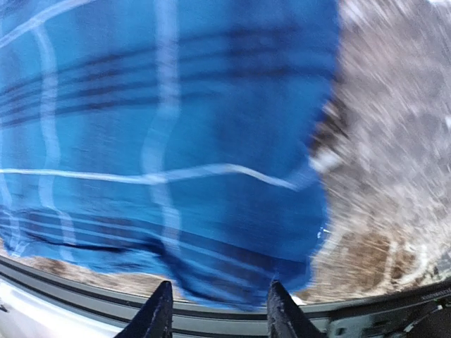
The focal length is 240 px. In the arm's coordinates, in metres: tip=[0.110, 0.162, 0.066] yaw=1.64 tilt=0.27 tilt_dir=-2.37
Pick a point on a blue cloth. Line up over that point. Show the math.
Blue cloth: pixel (158, 119)
Going straight down, the gripper lands at: (236, 231)
Error right in the image ≈ -0.043 m
Error up in the image ≈ 0.069 m
Image right, in the arm's axes = (cos(yaw), sin(yaw)) = (cos(1.64), sin(1.64)) = (-0.069, 0.998)
Image up, in the arm's axes = (-sin(yaw), cos(yaw)) = (-0.998, -0.069)
Move = error right × image right + error up × image up = -0.043 × (-0.069, 0.998) + 0.069 × (-0.998, -0.069) = (-0.066, -0.048) m
Target = tip + move = (0.110, 0.162) + (-0.066, -0.048) = (0.044, 0.114) m
Length of the move = √((-0.066)² + (-0.048)²) = 0.082 m
Lined up before the move (within 0.02 m)? 0.082 ≥ 0.02, so no
